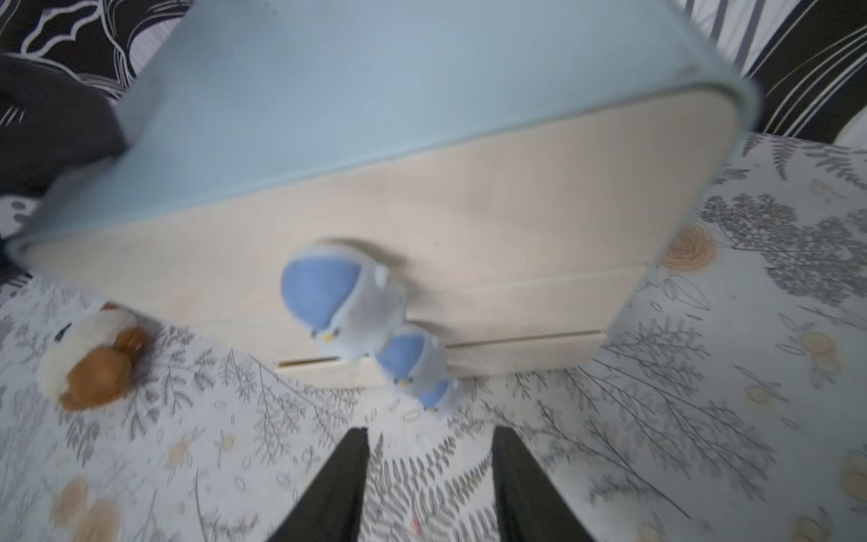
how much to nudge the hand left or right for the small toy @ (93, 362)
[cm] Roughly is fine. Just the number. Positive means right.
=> -27
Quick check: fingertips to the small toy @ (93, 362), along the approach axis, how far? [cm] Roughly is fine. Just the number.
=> 12
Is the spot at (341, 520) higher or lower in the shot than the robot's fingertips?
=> lower
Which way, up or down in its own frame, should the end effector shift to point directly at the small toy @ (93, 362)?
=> down
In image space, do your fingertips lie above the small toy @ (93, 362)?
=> no
